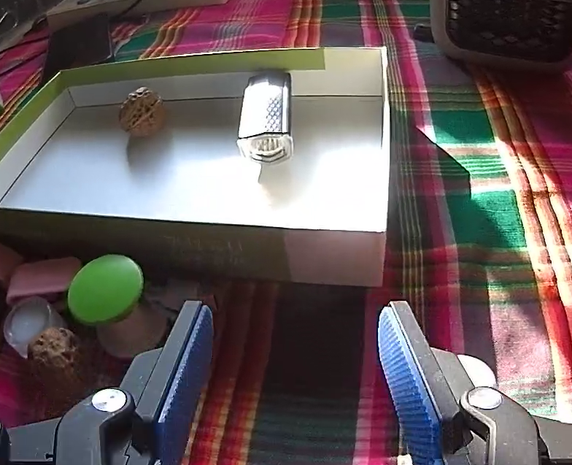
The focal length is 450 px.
delta depth point (436,133) vs the green-capped jar at pixel (105,290)? Use meters. Reply in plain English. If it isn't there, say "can't see it".
Point (436,133) is 0.076 meters farther back.

Give me the direct distance from the brown walnut at pixel (142,108) to point (511,1). Use meters. Reply in plain English. If it isn't there, say "can't see it".
About 0.229 meters, straight-line.

